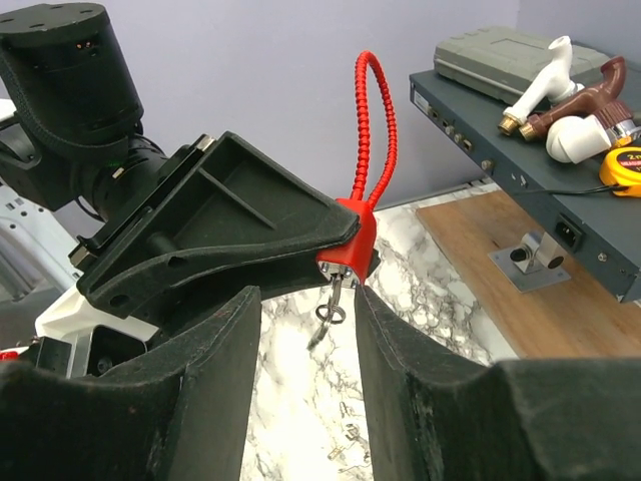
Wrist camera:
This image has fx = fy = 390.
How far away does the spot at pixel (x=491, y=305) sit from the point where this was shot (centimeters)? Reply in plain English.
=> Roughly 64.2 centimeters.
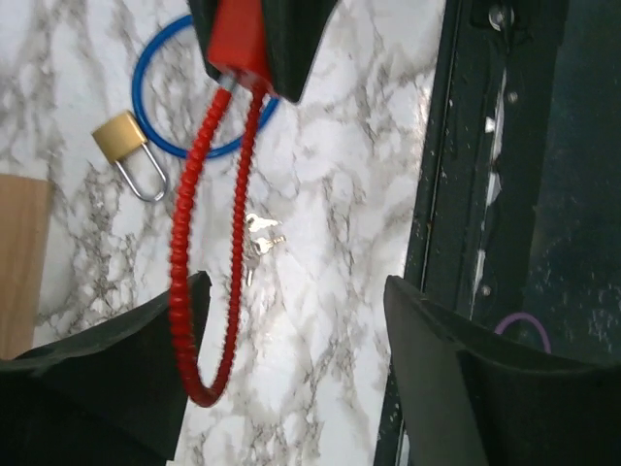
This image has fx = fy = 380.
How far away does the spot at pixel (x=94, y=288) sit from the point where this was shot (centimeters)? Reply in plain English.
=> Roughly 49.2 centimeters.
